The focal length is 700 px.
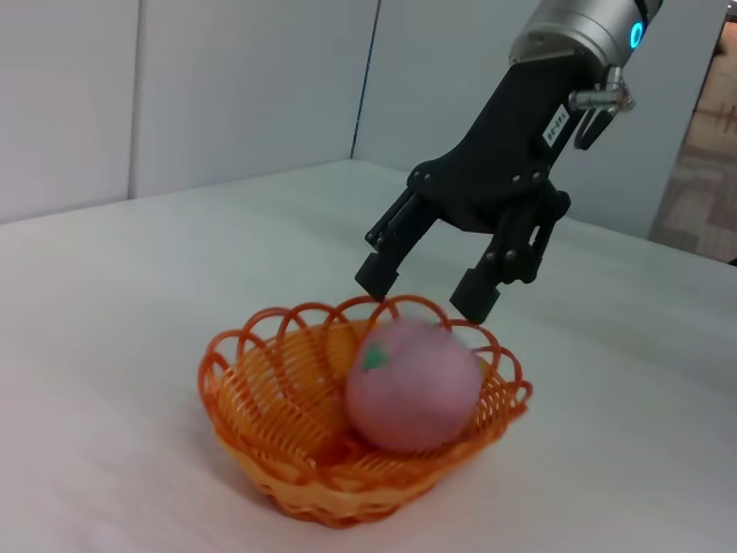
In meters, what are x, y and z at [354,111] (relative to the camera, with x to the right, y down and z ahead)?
(-0.008, -0.202, 0.840)

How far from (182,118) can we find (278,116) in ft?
0.46

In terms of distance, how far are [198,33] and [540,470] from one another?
0.44m

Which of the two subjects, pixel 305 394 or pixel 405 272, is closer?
pixel 305 394

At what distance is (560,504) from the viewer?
305mm

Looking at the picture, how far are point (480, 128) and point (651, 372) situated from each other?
23.0cm

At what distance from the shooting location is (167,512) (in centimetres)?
25.9

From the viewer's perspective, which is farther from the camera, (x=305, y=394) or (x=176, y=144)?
(x=176, y=144)

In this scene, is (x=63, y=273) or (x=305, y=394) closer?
(x=305, y=394)

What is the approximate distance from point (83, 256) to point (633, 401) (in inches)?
13.75

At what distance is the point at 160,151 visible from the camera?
0.58m

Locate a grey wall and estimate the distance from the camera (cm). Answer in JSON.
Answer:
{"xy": [230, 81], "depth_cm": 62.6}

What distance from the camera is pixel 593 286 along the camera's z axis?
0.58m

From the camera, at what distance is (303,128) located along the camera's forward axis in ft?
2.48

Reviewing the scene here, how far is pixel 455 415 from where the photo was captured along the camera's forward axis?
0.29m

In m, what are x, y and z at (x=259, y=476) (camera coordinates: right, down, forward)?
(-0.037, 0.072, 0.256)

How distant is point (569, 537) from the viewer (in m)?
0.29

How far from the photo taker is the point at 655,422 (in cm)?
38.7
